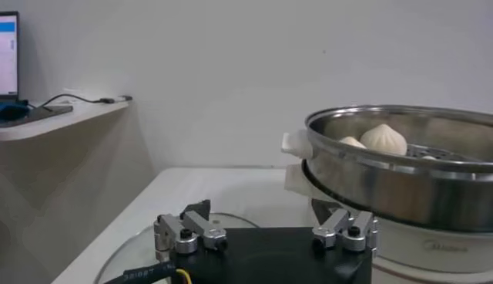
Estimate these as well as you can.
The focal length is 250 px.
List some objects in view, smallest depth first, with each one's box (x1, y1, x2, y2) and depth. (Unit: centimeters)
- metal steamer pot: [294, 105, 493, 232], 23.0 cm
- white electric cooker: [285, 164, 493, 284], 27.2 cm
- white steamed bun: [340, 137, 366, 148], 36.8 cm
- white steamed bun: [361, 124, 407, 155], 42.0 cm

